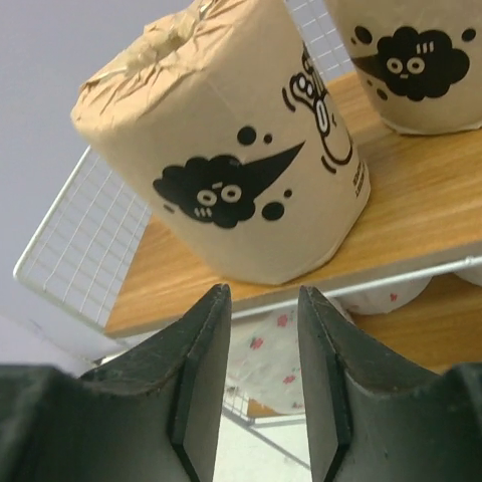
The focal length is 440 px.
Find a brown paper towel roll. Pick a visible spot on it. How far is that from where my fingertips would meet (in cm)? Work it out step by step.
Where the fingertips would meet: pixel (263, 294), depth ≈ 14.9 cm
Brown paper towel roll: pixel (205, 114), depth ≈ 15.1 cm
Forward = object depth − fingertip depth = 15.1 − 14.9 = 0.2 cm
Right of the fingertips ≈ -2.0 cm
Down from the fingertips ≈ -6.2 cm
Distance = √(forward² + right² + down²) = √(0.2² + (-2.0)² + (-6.2)²) = 6.5 cm
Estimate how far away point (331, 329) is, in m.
0.10
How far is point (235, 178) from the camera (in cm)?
16.9
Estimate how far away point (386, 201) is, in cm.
21.9
